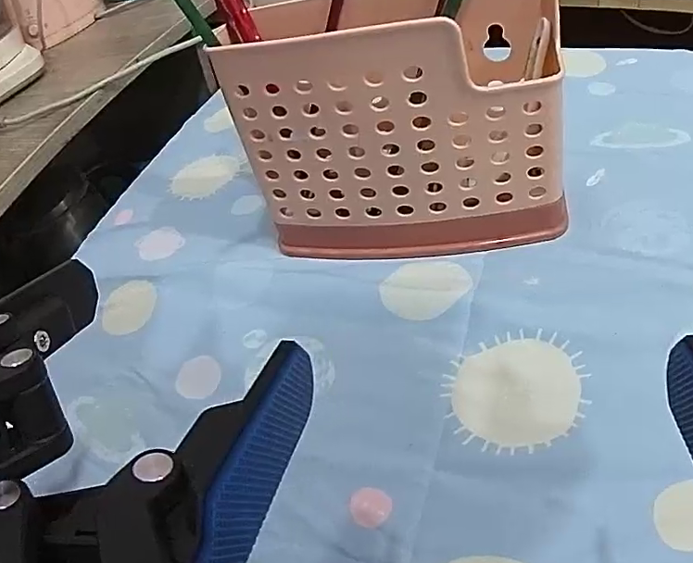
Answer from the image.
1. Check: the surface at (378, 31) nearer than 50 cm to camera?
Yes
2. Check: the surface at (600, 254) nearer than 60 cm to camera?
Yes
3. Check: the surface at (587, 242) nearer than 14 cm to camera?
No
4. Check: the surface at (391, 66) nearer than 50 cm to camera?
Yes
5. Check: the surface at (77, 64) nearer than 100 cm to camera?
Yes
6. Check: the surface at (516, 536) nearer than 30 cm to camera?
Yes
